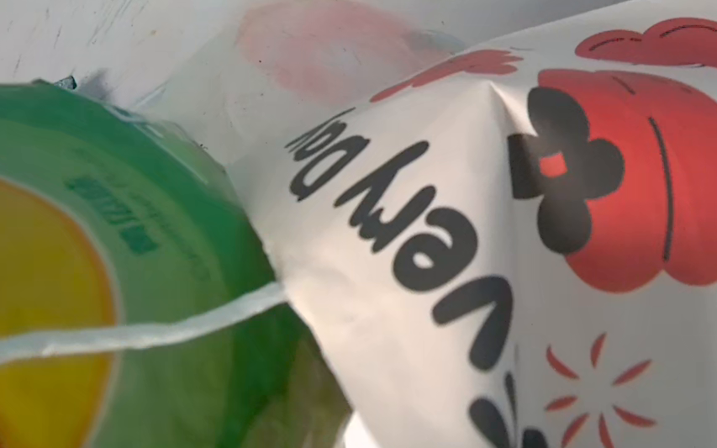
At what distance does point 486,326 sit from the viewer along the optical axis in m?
0.083

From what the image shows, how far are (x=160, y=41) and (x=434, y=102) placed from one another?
0.398 meters

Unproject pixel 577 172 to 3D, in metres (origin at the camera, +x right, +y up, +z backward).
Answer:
(0.044, 0.009, -0.107)

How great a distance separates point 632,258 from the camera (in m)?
0.107

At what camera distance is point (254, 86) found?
0.415 metres

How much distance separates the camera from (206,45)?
17.39 inches

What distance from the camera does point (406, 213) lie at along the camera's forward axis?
0.303 ft

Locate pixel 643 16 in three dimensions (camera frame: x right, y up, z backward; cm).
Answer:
(9.1, 6.1, -16.1)

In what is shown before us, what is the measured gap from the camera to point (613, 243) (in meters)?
0.107

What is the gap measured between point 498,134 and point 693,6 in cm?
11.5

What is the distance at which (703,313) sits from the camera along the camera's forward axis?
0.106 m

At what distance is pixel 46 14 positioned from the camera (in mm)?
513

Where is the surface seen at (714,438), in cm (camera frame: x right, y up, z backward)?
(6.8, -3.9, -10.1)

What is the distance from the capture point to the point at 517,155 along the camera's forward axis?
0.352 ft
